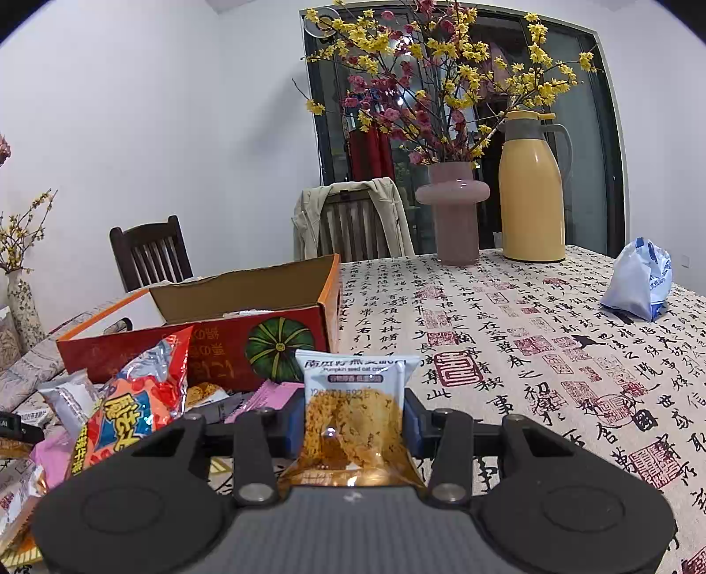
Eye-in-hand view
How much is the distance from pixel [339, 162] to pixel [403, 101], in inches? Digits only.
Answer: 61.2
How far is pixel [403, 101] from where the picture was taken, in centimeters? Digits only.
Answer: 50.8
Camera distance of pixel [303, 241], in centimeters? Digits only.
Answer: 145.9
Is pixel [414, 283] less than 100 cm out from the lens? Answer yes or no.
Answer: yes
